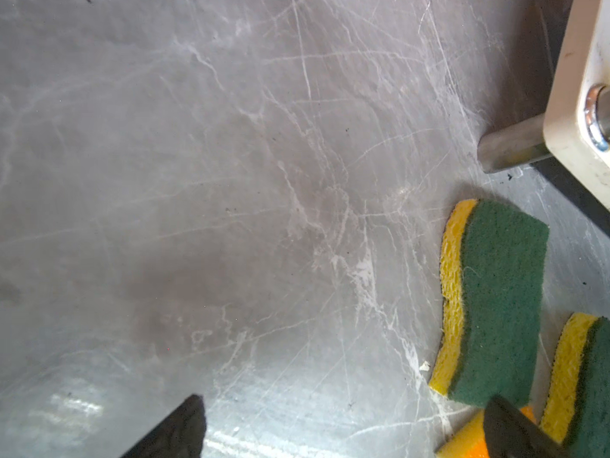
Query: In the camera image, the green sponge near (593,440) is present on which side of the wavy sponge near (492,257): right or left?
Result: right
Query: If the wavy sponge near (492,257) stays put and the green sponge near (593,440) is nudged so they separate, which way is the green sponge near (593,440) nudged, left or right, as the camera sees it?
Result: right
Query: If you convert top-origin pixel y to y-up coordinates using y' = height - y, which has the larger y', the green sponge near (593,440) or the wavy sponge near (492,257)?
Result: the wavy sponge
